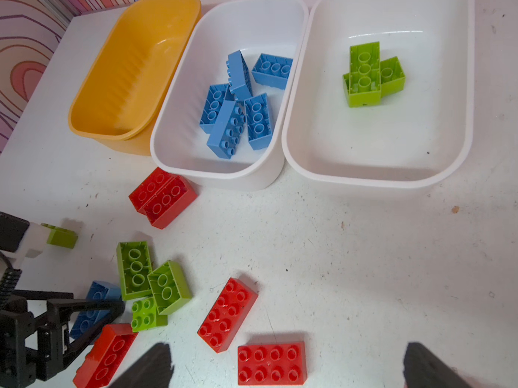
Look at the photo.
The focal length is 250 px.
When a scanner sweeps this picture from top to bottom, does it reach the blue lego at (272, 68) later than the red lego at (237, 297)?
no
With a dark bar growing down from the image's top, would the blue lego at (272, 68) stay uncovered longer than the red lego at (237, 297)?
no
